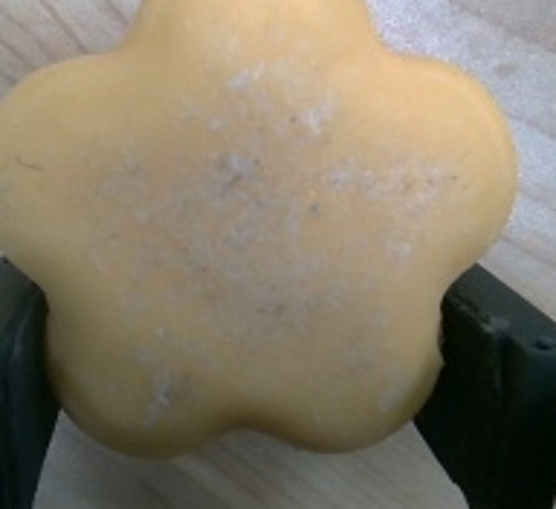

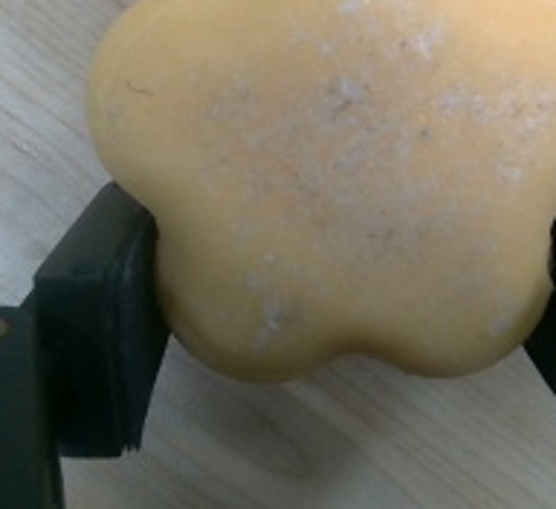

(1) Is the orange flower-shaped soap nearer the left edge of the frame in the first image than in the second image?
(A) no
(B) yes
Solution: B
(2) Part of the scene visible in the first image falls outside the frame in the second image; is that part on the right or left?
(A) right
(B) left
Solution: A
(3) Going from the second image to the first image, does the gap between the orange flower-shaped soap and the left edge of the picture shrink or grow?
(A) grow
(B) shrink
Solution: B
